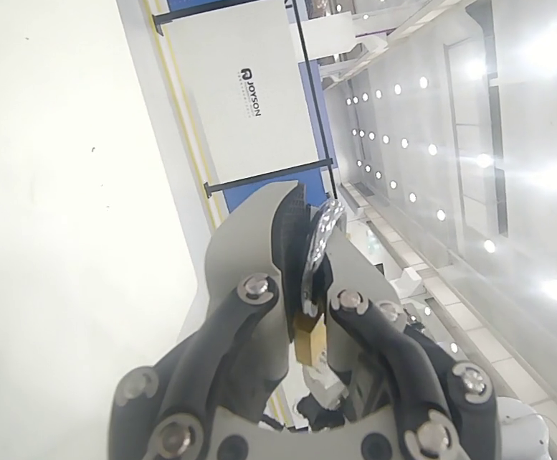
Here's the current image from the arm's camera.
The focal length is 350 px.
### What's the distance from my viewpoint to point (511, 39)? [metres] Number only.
4.40

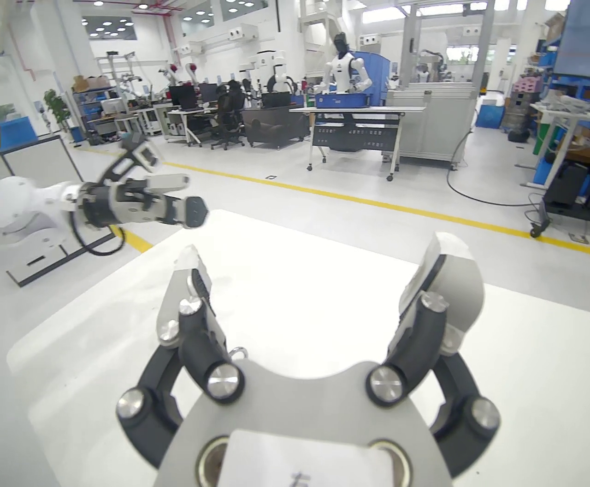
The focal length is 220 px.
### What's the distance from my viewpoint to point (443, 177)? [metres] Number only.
2.53

